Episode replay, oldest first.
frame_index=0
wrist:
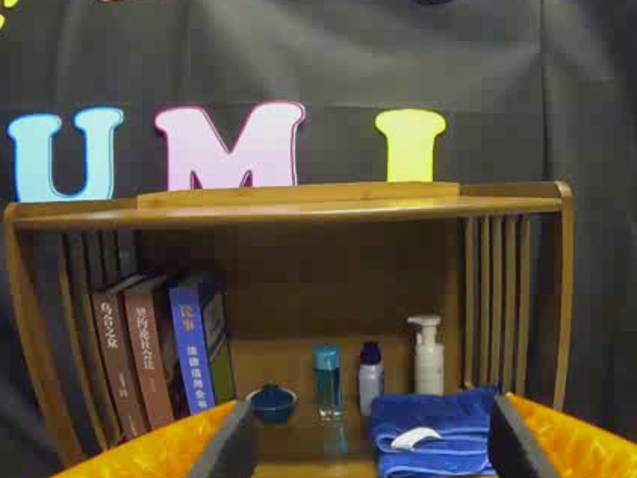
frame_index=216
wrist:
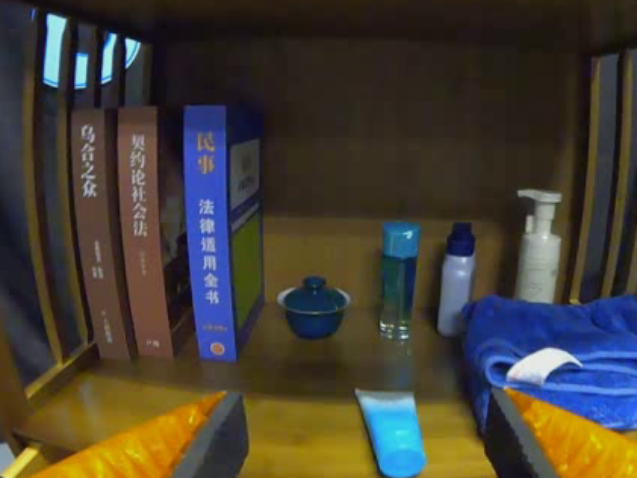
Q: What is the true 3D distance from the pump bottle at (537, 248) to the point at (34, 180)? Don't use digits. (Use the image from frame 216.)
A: Forty-nine centimetres
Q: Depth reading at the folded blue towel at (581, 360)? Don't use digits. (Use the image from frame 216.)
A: Thirty-three centimetres
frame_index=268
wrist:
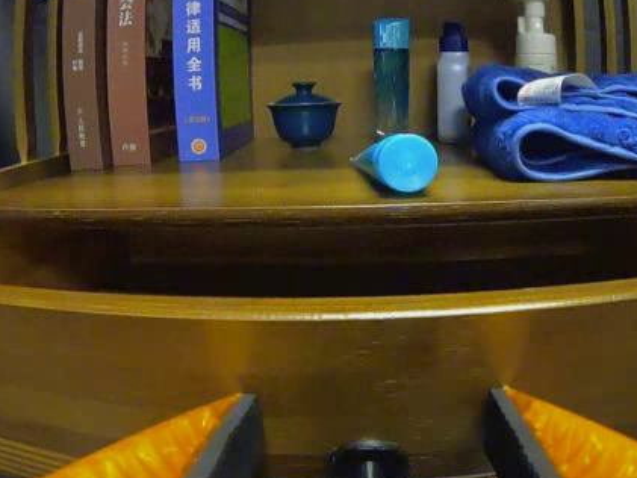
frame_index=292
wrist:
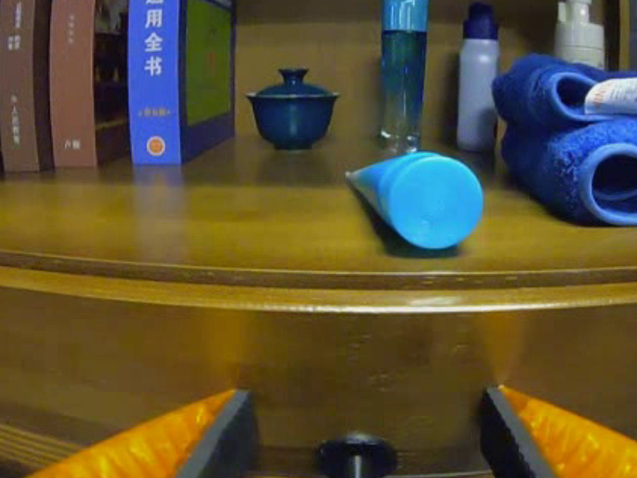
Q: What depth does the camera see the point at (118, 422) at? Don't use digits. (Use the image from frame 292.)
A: Fifteen centimetres
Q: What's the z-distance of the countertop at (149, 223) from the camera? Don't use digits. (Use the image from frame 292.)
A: Twenty centimetres
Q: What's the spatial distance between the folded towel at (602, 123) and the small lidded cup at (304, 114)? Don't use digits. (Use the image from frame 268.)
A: Twenty-seven centimetres
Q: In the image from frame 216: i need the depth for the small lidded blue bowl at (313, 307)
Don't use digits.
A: Forty-nine centimetres
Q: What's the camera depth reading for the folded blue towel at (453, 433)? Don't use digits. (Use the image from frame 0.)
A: Fifty-four centimetres
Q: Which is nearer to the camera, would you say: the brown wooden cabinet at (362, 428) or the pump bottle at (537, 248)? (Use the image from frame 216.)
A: The brown wooden cabinet
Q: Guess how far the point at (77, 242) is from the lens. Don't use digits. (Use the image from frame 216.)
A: Forty-two centimetres
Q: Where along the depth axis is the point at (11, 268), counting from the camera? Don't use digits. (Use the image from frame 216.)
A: One hundred centimetres
